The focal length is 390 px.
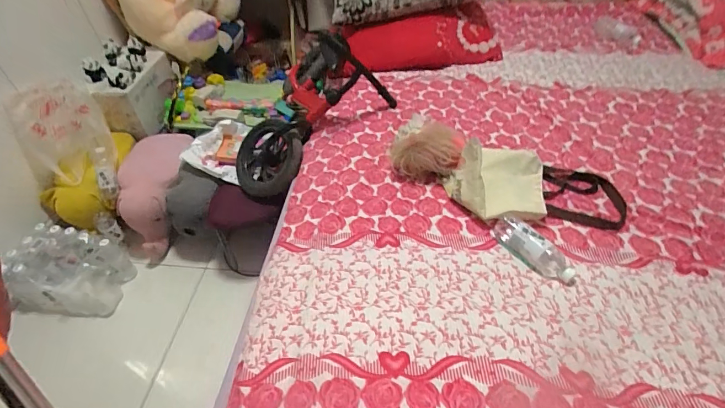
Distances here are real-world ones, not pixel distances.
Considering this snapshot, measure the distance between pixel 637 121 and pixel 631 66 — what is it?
0.378 meters

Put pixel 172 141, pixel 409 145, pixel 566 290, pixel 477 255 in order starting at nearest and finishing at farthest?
pixel 566 290
pixel 477 255
pixel 409 145
pixel 172 141

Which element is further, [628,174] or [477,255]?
[628,174]

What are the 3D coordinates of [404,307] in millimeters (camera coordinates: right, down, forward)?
(82, 205, 771)

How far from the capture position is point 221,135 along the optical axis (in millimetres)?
1409

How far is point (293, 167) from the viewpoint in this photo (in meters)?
1.249

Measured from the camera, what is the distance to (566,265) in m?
0.803

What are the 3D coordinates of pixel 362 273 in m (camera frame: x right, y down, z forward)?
(-0.001, 0.149, 0.833)

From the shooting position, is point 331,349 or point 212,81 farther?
point 212,81

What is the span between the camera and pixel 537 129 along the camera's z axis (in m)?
1.185

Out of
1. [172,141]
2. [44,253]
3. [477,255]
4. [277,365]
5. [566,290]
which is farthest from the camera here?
[172,141]

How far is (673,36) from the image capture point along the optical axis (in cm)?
164.1

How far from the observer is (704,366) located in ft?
2.203

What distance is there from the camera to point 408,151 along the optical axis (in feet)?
3.210

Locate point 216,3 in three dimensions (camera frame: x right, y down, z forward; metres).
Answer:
(-0.639, -0.881, 1.711)

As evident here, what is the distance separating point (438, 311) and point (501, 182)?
1.351 ft

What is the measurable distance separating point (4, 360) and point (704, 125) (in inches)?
64.45

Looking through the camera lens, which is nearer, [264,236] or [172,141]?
[264,236]

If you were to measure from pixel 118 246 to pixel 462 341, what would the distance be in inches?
50.40

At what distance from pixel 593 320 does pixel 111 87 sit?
1760mm

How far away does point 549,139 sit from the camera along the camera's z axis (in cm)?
115.4

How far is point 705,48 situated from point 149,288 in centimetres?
230.7

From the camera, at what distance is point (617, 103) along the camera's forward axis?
4.127ft
